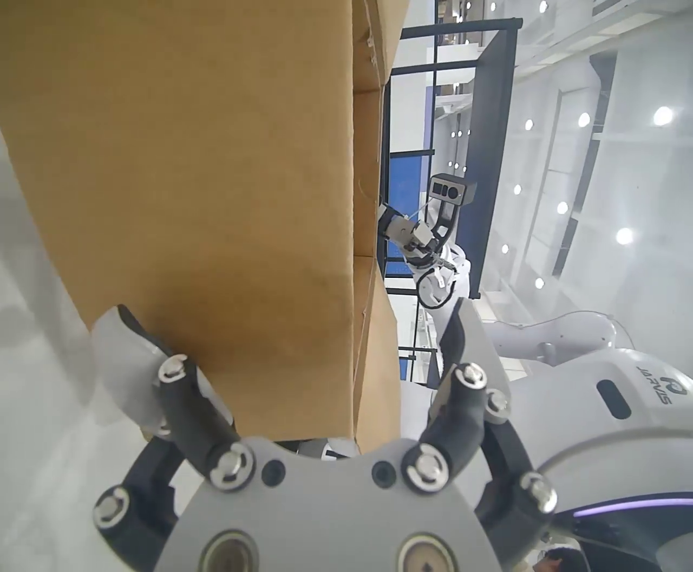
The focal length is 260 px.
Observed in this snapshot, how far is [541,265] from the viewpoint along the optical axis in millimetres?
4718

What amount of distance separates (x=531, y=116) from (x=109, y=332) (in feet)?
21.738

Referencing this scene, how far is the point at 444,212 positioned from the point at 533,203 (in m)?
5.843

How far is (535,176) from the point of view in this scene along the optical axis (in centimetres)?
461.4

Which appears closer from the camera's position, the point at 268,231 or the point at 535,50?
the point at 268,231

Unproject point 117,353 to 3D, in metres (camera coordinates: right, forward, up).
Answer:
(-0.068, 0.079, -0.020)

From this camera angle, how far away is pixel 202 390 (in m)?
0.078

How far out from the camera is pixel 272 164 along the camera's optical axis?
0.282ft

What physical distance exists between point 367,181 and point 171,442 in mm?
368

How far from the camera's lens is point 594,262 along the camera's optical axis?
3864 millimetres

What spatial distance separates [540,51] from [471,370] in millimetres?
6037

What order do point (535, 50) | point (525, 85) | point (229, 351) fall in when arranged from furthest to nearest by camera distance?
point (525, 85) > point (535, 50) > point (229, 351)

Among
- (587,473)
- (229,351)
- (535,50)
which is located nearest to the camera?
(229,351)

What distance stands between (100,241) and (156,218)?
0.027 m

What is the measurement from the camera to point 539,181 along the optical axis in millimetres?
4551

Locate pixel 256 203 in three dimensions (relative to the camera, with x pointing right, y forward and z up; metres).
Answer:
(-0.027, 0.092, 0.031)

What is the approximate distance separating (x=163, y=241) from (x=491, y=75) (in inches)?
40.82

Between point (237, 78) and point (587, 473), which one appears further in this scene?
point (587, 473)

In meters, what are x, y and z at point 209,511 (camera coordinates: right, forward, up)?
(-0.024, 0.049, -0.044)

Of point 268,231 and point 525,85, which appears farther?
point 525,85

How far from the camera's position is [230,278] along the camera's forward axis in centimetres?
10.5

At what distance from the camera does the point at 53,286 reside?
0.119 m

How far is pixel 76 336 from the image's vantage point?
12.9cm
